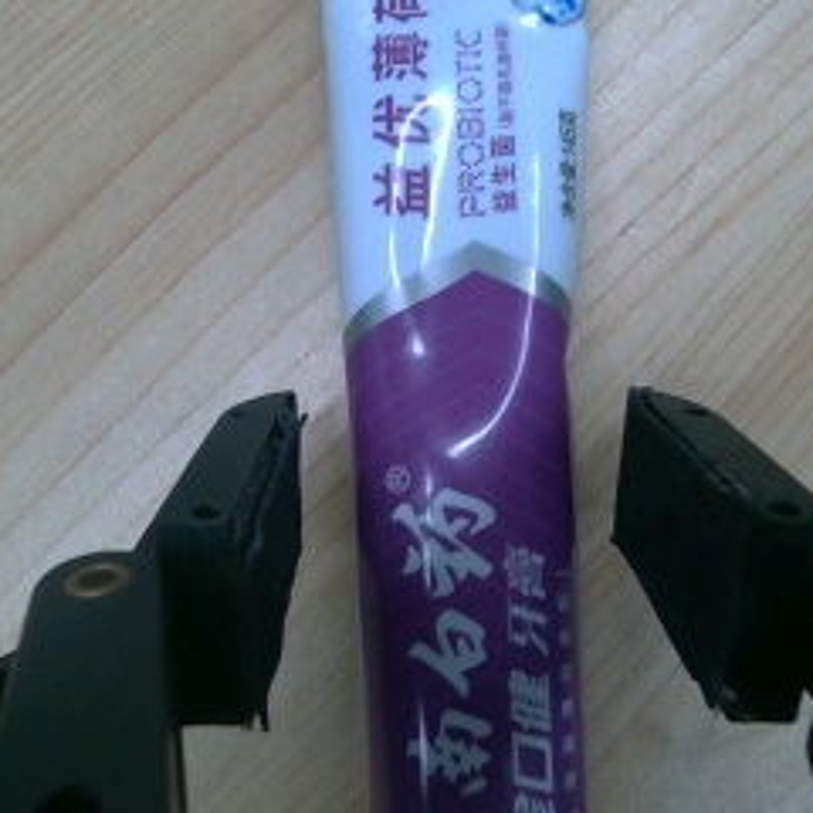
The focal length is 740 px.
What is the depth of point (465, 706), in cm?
9.0
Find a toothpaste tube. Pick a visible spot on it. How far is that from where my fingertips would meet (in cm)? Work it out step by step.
Where the fingertips would meet: pixel (449, 455), depth: about 11.4 cm
Toothpaste tube: pixel (452, 72), depth: about 10.6 cm
Forward = object depth - fingertip depth = 10.6 - 11.4 = -0.8 cm
Right of the fingertips: about 0.0 cm
Down from the fingertips: about -5.6 cm
Total distance = sqrt(forward^2 + right^2 + down^2) = sqrt((-0.8)^2 + 0.0^2 + (-5.6)^2) = 5.7 cm
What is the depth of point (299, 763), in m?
0.117
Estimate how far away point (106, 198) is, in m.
0.125
